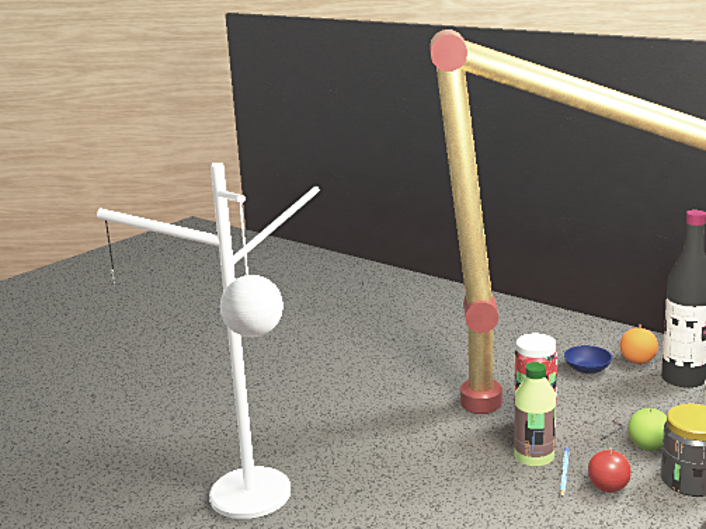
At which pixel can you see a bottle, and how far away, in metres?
(535, 417), 1.360 metres

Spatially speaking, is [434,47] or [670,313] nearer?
[434,47]

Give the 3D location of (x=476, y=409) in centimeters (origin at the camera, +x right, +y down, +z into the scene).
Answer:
(20.2, 23.6, 153.3)

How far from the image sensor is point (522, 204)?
2137 millimetres

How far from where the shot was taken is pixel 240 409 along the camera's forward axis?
1306 mm

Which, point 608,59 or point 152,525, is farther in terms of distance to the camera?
point 608,59

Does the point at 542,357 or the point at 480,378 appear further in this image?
the point at 480,378

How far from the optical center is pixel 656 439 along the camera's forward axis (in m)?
1.377

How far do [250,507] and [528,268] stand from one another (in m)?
1.075

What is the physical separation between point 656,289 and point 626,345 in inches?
14.85

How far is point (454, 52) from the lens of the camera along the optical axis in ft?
4.381

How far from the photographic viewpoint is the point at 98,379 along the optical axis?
173.6 centimetres

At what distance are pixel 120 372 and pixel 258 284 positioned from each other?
0.745 m

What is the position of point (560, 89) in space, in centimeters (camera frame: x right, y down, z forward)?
(29.8, -25.2, 133.5)

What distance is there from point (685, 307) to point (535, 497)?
444 mm

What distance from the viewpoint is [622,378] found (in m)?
1.624

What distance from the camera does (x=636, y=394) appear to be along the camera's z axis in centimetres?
156.6

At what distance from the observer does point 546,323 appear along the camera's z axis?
1852 mm

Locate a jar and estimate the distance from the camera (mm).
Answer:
[694,449], 1262 mm
